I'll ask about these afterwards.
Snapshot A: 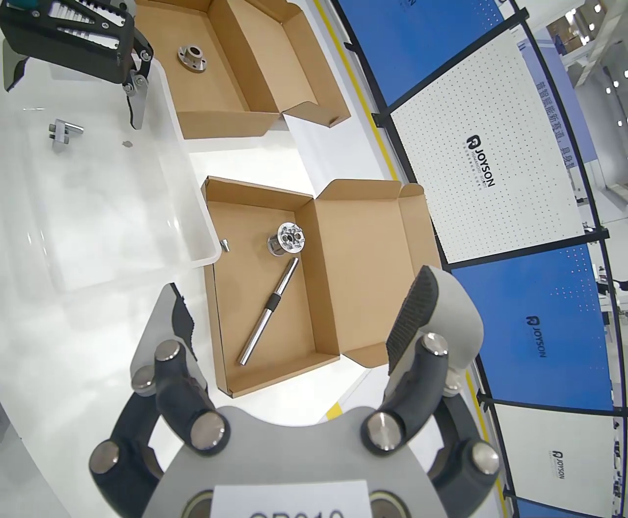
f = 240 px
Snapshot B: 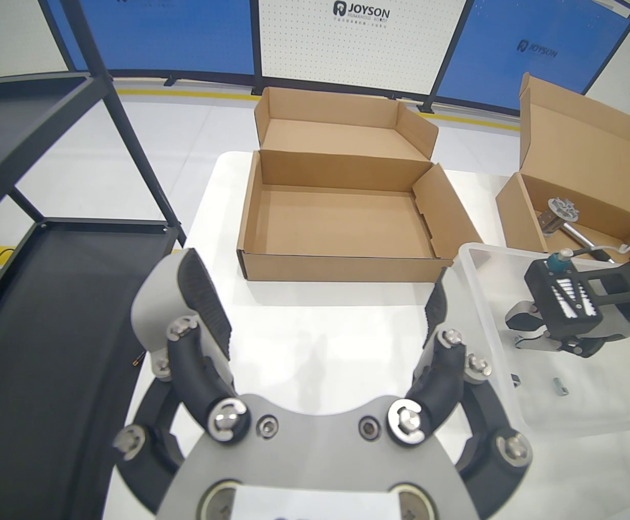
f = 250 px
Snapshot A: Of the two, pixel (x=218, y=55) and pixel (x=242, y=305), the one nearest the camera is pixel (x=242, y=305).
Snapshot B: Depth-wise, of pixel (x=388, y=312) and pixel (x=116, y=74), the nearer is pixel (x=388, y=312).
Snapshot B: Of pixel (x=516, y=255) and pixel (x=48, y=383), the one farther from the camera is pixel (x=48, y=383).
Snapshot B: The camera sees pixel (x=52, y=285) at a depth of 0.46 m.
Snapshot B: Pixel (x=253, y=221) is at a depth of 0.37 m.
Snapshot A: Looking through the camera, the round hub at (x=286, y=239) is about 0.42 m away.
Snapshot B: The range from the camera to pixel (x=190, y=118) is 1.56 m.
